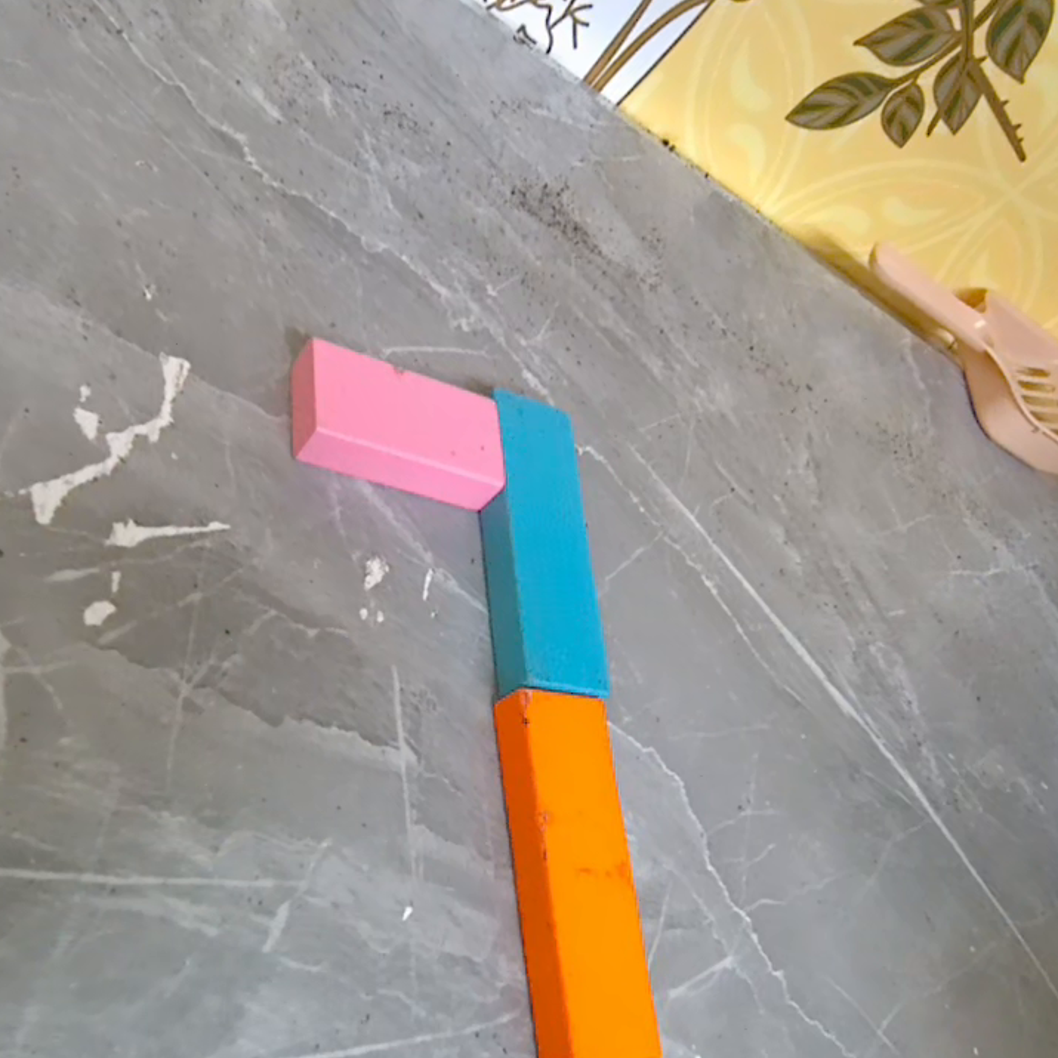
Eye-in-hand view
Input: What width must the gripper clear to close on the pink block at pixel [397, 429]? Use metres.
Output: About 0.03 meters.
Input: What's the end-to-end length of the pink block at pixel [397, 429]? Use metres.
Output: About 0.06 meters.
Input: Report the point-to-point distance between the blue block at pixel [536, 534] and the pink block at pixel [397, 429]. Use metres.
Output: About 0.05 meters.
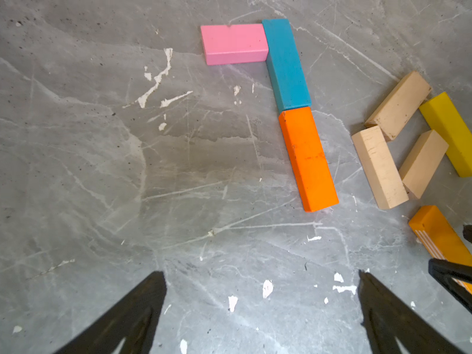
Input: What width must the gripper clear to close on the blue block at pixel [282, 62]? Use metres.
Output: About 0.03 meters.
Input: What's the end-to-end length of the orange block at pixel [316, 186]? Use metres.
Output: About 0.09 meters.
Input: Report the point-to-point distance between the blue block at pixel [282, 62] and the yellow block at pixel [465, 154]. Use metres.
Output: About 0.22 meters.
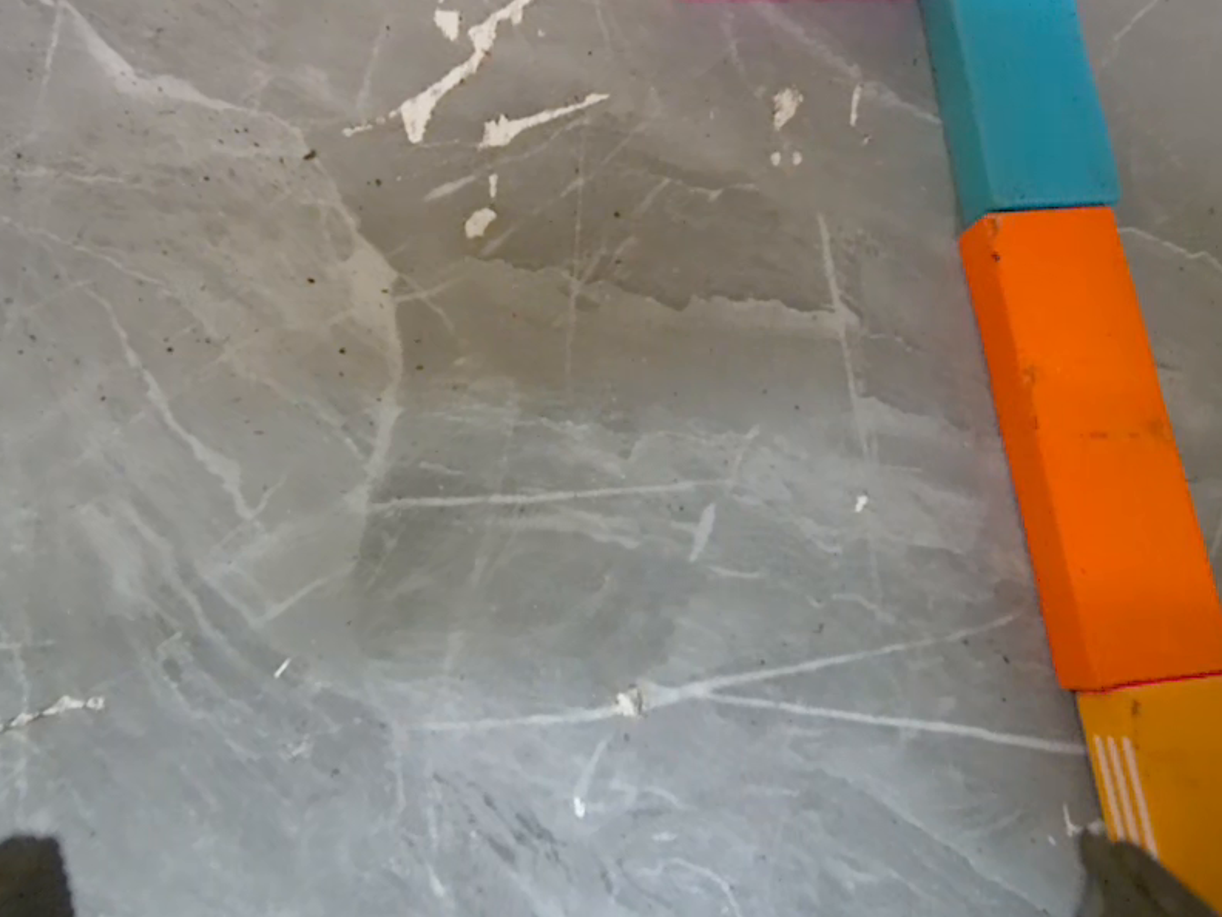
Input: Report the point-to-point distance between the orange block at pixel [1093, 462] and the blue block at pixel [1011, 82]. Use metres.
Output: About 0.08 meters.
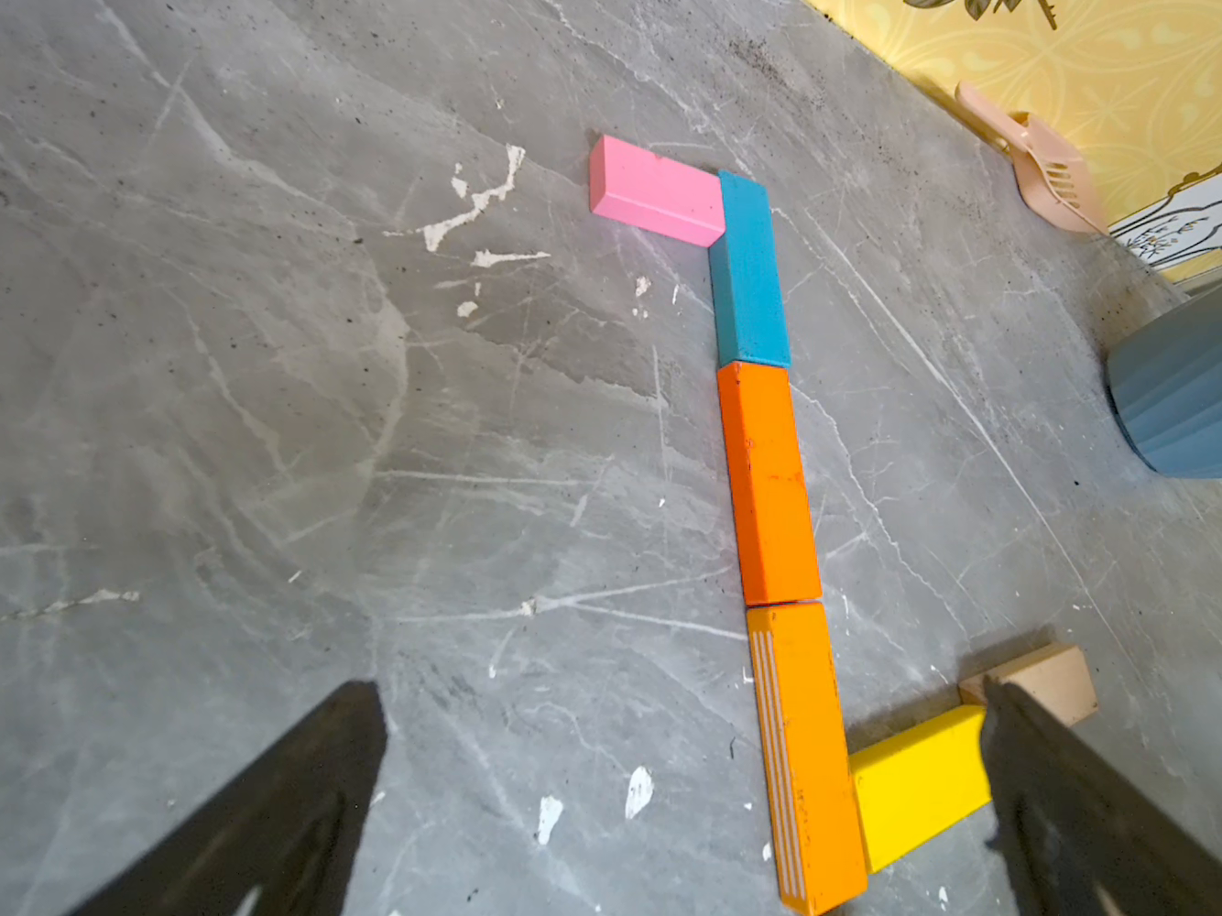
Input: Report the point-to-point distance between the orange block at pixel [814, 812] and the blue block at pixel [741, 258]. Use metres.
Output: About 0.20 meters.
